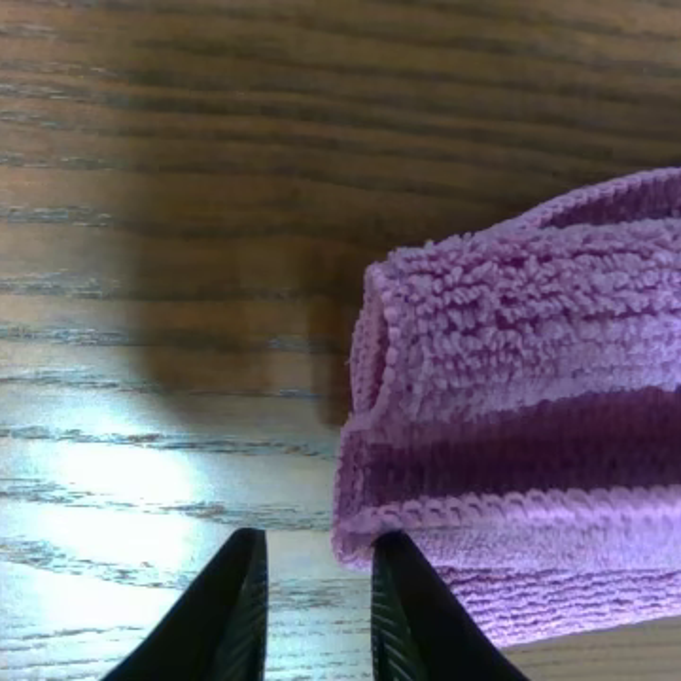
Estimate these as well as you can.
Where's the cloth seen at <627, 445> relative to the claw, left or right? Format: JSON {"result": "right"}
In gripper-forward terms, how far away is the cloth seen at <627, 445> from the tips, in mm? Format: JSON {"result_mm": 12}
